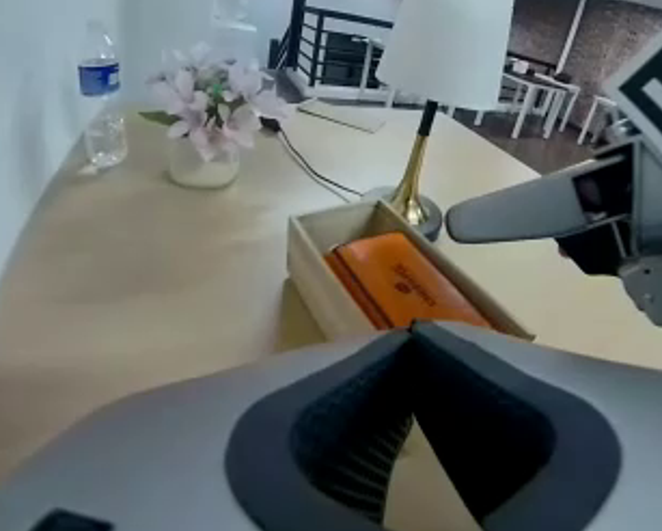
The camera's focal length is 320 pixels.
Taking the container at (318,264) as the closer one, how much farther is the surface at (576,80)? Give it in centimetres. Roughly 298.1 cm
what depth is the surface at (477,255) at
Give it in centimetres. Roughly 43.0 cm
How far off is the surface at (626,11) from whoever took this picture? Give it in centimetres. Roughly 220.7 cm
